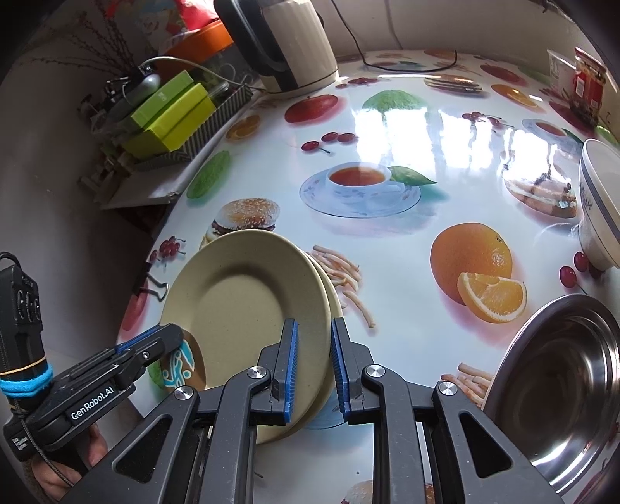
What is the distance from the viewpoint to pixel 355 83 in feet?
0.977

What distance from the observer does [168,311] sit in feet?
0.570

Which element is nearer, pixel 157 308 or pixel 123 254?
pixel 157 308

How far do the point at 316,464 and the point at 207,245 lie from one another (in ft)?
0.589

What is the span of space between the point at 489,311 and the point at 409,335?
5.8cm

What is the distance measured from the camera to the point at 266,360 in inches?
3.47

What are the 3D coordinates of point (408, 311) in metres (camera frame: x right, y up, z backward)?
(0.064, -0.031, -0.142)

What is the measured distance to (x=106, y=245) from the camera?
730mm

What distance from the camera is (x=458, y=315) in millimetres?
128

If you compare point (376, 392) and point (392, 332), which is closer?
point (376, 392)

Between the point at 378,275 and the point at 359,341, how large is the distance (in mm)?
47

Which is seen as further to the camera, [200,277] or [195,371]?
[200,277]

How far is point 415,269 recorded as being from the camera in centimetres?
15.1

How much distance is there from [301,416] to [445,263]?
13.1cm

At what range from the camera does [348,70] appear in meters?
0.337

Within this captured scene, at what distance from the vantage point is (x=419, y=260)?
0.153m

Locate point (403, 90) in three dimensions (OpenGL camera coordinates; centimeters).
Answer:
(13.1, 24.3, -25.1)
